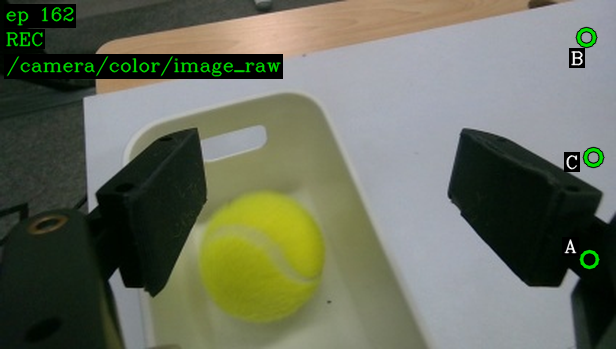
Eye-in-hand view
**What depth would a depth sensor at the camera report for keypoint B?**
Approximately 355 millimeters

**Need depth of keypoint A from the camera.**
Approximately 64 millimeters

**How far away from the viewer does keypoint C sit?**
Approximately 271 millimeters

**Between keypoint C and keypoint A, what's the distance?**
Approximately 284 millimeters

